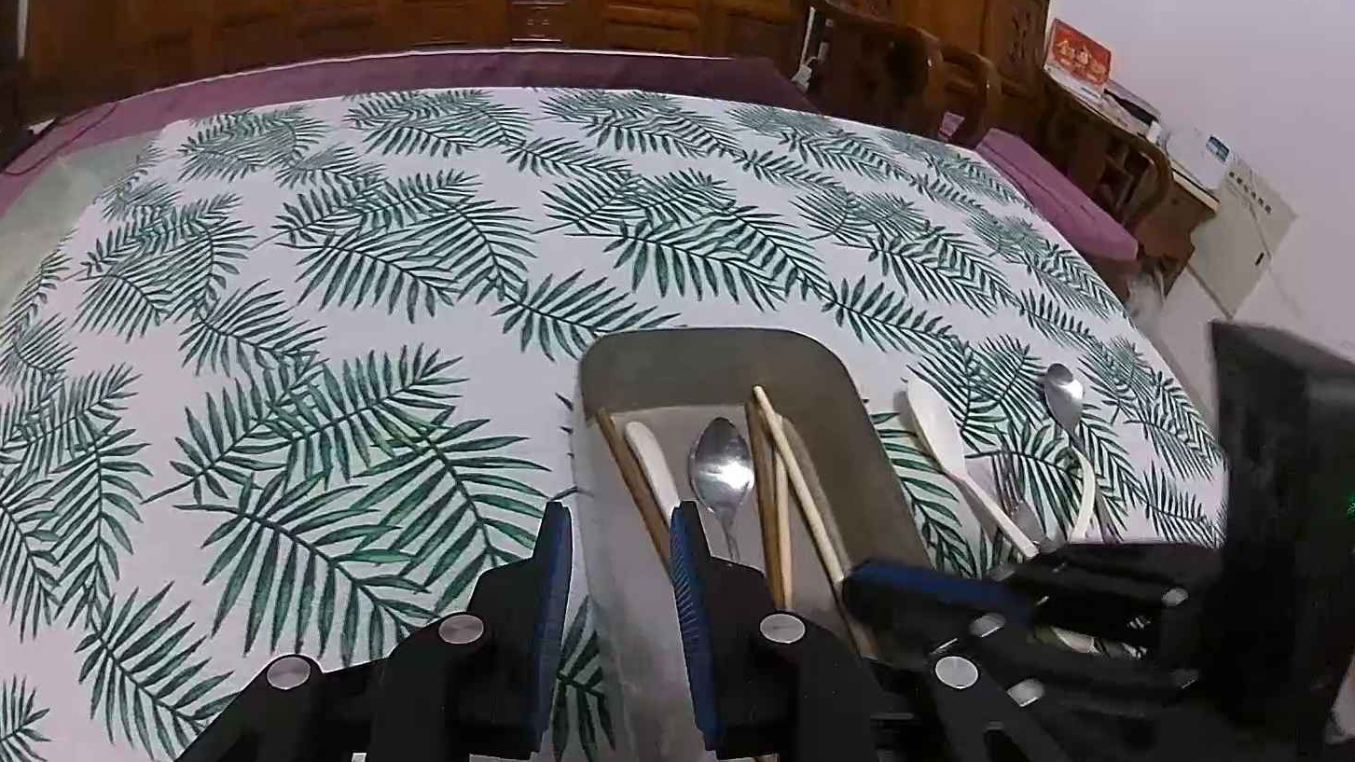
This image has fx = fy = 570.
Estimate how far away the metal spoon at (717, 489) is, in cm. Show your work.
True size ≈ 2.7 cm
Edge pixels: (692, 489), (751, 489)
Size in the image = 751 − 692 = 59 px
Depth = focal length × true size ÷ size in the image = 570 × 2.7 ÷ 59 = 26.1 cm
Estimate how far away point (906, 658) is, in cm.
13.3
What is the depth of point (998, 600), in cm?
13.0
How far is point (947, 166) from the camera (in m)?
0.622
